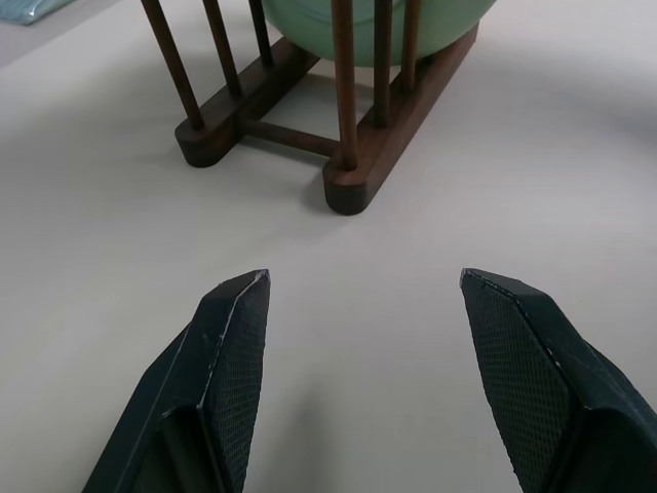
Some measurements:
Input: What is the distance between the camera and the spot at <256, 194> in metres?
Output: 0.222 metres
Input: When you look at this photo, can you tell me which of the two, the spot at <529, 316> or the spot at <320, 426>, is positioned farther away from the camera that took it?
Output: the spot at <320, 426>
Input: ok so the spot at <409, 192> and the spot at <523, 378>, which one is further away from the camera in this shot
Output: the spot at <409, 192>
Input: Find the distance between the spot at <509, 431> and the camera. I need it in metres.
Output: 0.079 metres
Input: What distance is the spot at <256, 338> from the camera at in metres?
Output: 0.090 metres
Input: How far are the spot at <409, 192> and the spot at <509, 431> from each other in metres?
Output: 0.149 metres
